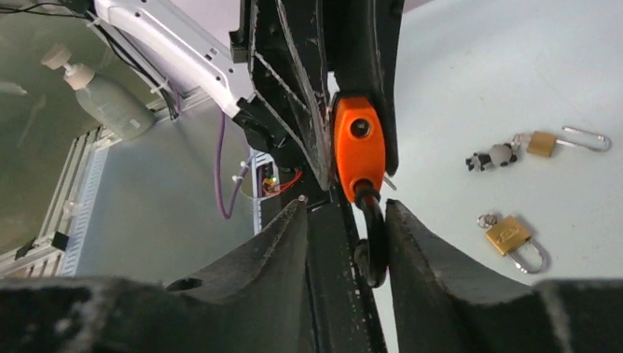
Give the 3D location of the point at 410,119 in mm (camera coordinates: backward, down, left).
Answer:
(-573, -84, -145)

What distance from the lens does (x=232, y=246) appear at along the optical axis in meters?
0.583

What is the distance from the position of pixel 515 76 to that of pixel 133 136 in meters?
0.727

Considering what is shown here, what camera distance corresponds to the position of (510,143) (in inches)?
18.88

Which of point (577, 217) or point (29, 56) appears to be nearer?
point (577, 217)

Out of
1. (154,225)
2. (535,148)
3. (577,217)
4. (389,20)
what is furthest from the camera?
(154,225)

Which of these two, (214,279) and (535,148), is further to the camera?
(535,148)

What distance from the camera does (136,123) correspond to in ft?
2.745

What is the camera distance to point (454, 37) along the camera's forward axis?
2.057 ft

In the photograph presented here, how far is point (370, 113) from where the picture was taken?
163 mm

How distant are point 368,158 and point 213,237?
0.483 m

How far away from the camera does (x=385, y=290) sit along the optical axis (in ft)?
1.502

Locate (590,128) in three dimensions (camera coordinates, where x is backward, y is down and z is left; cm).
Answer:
(-44.4, -5.7, -33.2)

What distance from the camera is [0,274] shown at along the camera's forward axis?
2.478 ft

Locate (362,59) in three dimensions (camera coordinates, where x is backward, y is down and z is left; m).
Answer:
(-0.191, -0.057, -0.025)

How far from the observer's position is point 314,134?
0.626ft

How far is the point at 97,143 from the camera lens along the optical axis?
910mm

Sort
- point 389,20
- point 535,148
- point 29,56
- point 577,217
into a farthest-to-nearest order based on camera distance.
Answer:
point 29,56
point 535,148
point 577,217
point 389,20

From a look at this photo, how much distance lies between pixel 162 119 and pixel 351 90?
0.737 meters

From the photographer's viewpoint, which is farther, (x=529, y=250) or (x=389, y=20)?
(x=529, y=250)

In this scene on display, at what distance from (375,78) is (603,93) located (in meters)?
0.435

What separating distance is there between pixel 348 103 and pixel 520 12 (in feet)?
1.871

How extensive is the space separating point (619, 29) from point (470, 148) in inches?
10.64
